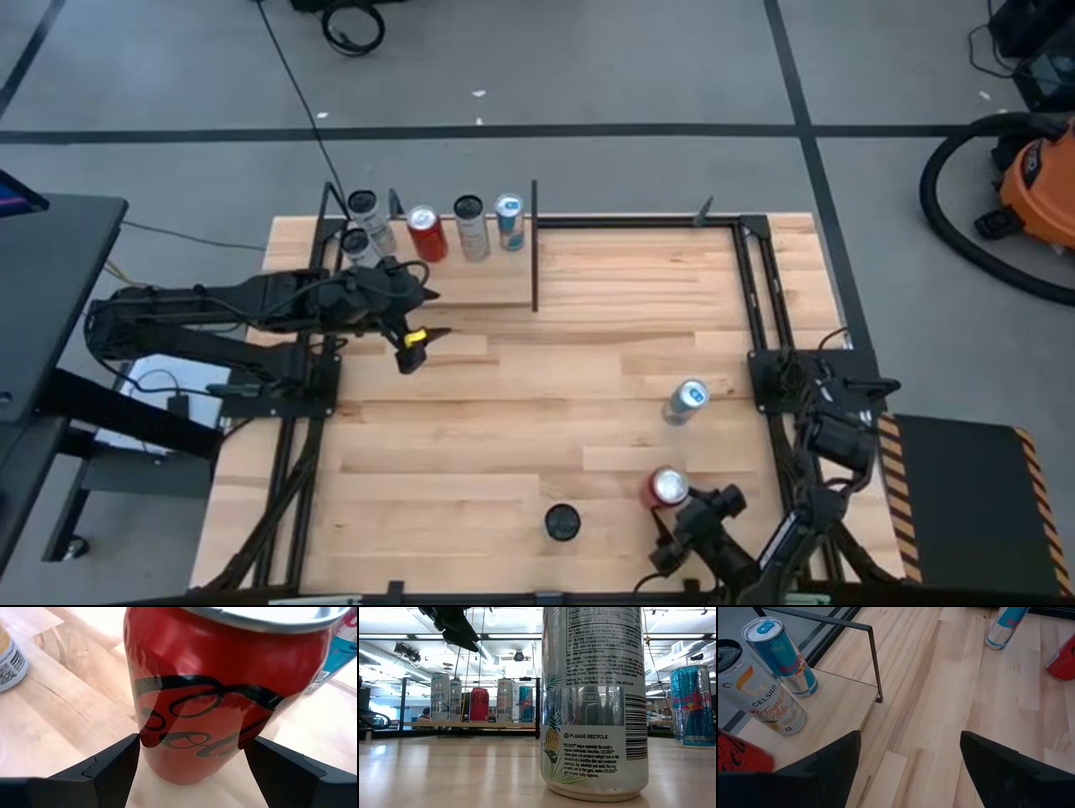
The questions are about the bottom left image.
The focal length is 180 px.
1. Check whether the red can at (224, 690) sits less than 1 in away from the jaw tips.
No
